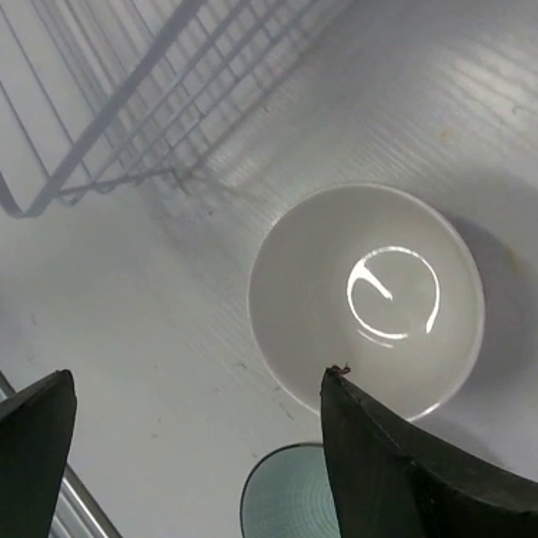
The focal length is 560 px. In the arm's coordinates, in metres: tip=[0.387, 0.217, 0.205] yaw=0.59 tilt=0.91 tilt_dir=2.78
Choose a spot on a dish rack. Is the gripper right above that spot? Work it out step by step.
Dish rack: pixel (87, 83)
Going straight down, the gripper lands at: (424, 300)
Error right in the picture ≈ -0.257 m
Error up in the picture ≈ 0.143 m
Picture right, in the arm's axes = (cos(yaw), sin(yaw)) = (cos(0.59), sin(0.59)) = (0.831, 0.556)
Picture up, in the arm's axes = (-sin(yaw), cos(yaw)) = (-0.556, 0.831)
Move = error right × picture right + error up × picture up = -0.257 × (0.831, 0.556) + 0.143 × (-0.556, 0.831) = (-0.293, -0.024) m
Goal = tip + move = (0.387, 0.217) + (-0.293, -0.024) = (0.094, 0.193) m
Length of the move = √((-0.293)² + (-0.024)²) = 0.294 m
Lined up (within 0.02 m)? 0.294 ≥ 0.02, so no
